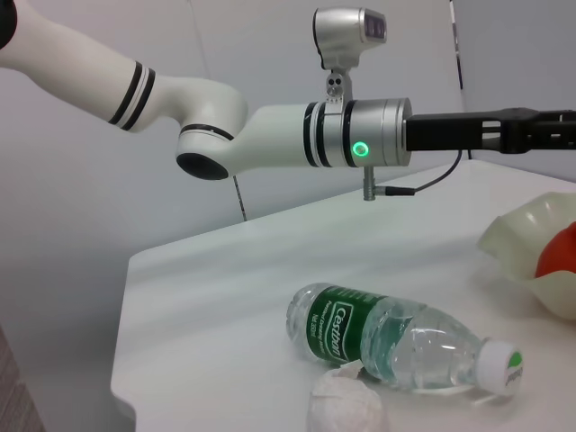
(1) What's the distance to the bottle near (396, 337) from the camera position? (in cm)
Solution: 37 centimetres
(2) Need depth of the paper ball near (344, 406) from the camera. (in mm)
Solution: 324 millimetres
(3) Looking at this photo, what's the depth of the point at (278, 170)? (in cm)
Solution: 90 centimetres
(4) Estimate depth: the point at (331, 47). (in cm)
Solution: 44 centimetres
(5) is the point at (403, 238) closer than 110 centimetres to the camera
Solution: yes
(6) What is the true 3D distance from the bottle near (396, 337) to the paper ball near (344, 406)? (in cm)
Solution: 7 centimetres
